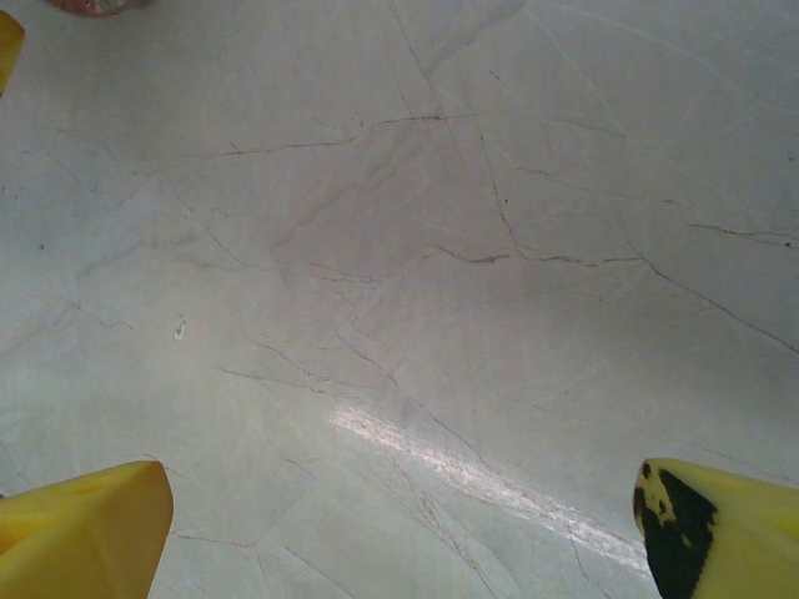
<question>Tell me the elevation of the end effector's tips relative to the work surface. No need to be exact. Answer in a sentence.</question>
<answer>The fingertips are 79 mm off the work surface.</answer>
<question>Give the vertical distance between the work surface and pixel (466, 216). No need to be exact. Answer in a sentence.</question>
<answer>Measured up from the work surface, pixel (466, 216) is at 0 mm.</answer>
